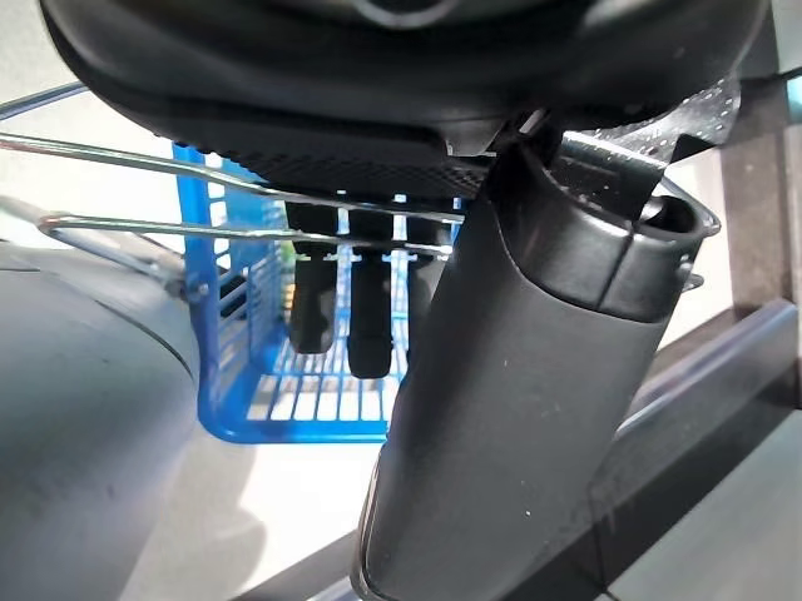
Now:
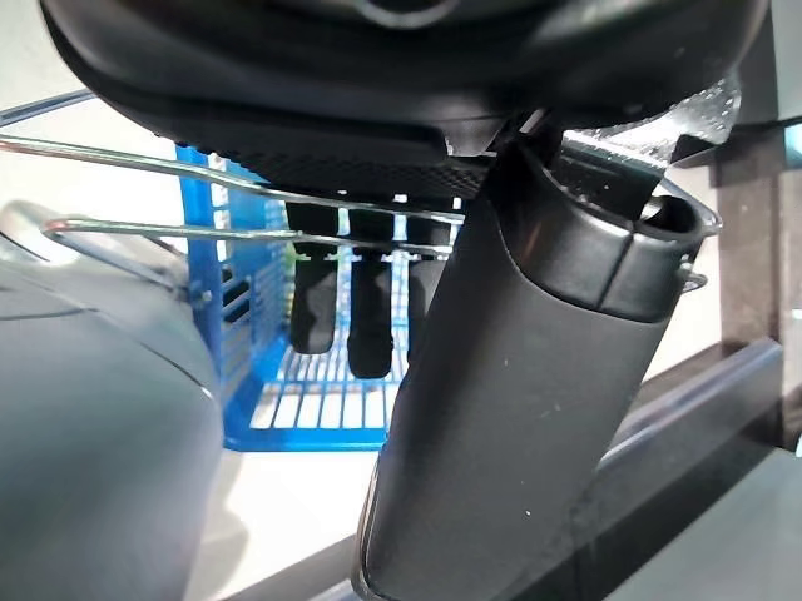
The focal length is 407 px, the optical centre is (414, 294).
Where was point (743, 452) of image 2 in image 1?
[761, 416]
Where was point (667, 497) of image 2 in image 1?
[685, 466]
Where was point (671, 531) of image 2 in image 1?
[691, 499]
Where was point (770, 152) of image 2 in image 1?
[772, 107]
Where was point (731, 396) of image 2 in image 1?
[745, 360]
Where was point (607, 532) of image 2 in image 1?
[625, 504]
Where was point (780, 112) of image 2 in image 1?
[780, 65]
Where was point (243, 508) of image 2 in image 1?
[256, 504]
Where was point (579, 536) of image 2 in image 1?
[597, 509]
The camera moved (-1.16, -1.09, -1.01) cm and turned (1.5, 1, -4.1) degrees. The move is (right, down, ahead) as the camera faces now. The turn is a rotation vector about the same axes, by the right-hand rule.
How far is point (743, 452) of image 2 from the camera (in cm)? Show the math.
In image 1: (761, 416)
Lens distortion: small
Corrected for the turn = (761, 416) rotated by (-1.5, -1, 4.1) degrees = (742, 450)
Shift in y = 450 − 452 = -2 px, too small to triangulate
Estimated depth ≈ 104.5 cm
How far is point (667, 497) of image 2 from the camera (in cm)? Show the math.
In image 1: (685, 466)
Lens distortion: small
Corrected for the turn = (685, 466) rotated by (-1.5, -1, 4.1) degrees = (665, 495)
Shift in x = 665 − 667 = -2 px, too small to triangulate
Estimated depth ≈ 90.9 cm
